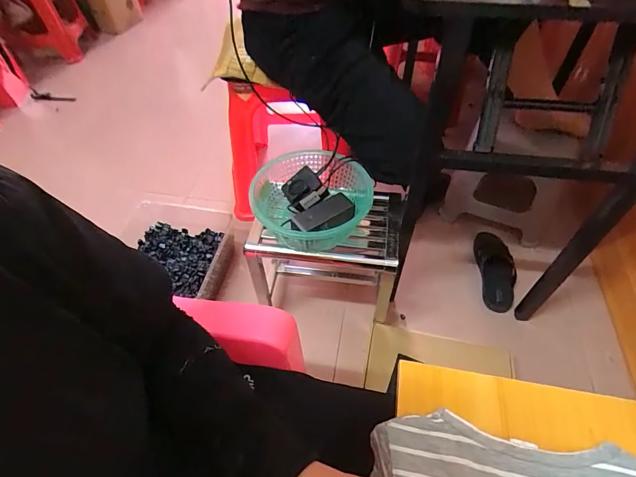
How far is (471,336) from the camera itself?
1.00 metres

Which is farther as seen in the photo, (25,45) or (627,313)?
(25,45)

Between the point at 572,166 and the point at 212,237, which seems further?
the point at 212,237

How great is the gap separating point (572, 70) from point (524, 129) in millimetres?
533

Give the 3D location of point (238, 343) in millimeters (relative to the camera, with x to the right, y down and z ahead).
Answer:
(-94, 125, 444)

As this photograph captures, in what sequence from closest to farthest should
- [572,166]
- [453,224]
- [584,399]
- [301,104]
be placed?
1. [584,399]
2. [572,166]
3. [301,104]
4. [453,224]

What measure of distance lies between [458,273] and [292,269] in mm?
498

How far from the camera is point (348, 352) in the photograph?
0.95 metres

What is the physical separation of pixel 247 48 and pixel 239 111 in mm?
155

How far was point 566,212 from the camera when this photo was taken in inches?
41.52

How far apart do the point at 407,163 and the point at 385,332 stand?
1.338 ft

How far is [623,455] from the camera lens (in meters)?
0.35

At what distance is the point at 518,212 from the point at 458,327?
1.330 feet

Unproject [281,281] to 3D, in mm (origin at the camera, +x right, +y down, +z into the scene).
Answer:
(-104, 122, 1062)

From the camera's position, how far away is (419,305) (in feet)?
3.48

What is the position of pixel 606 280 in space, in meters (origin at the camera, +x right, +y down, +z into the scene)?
(0.796, 0.117, 1.029)

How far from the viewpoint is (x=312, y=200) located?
2.561 ft

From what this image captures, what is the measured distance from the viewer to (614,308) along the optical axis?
3.170ft

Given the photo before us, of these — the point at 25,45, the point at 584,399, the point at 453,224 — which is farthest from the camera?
the point at 25,45

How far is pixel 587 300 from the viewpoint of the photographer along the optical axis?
1.03 m

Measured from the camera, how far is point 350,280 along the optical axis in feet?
3.24

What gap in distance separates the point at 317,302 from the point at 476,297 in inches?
17.56

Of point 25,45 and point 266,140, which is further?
point 25,45
